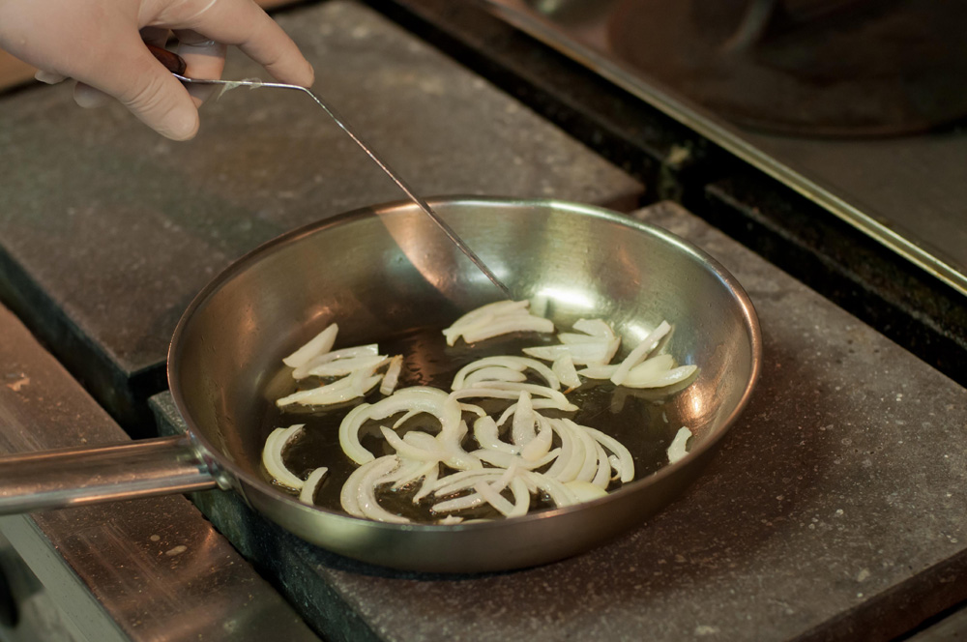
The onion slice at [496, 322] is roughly 1.6 centimeters across.
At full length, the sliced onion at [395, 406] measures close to 5.6 centimeters.
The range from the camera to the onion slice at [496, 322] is 77.1 centimeters.
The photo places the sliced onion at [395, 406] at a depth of 71.0 centimeters.
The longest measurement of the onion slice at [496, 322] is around 5.4 centimeters.
